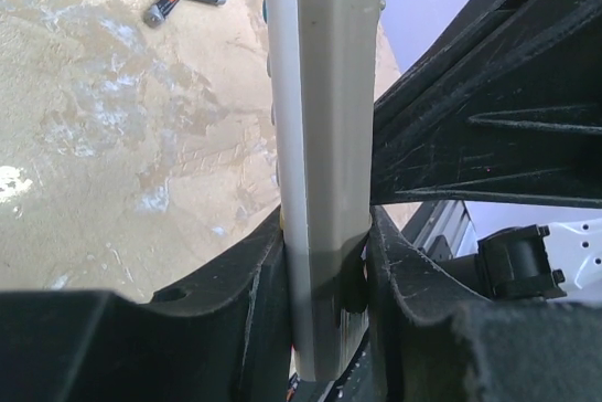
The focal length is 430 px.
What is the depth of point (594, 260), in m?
0.423
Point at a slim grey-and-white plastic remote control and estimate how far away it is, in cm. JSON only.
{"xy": [318, 96], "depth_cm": 8.4}
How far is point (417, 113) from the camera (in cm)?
10.9
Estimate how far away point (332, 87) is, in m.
0.083
